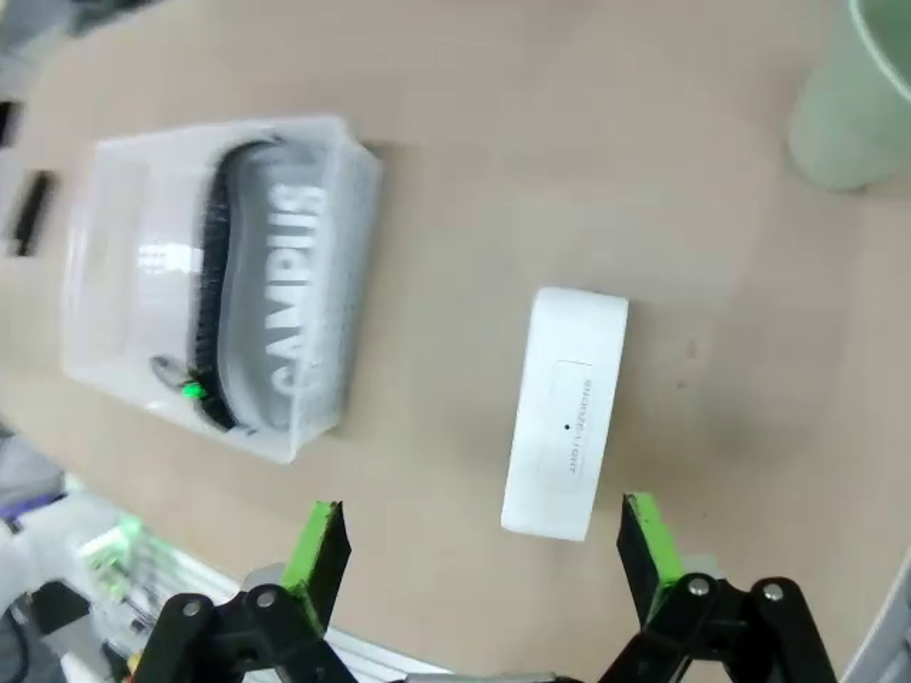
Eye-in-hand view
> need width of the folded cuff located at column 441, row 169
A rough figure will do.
Can't see any folded cuff
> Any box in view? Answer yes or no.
Yes
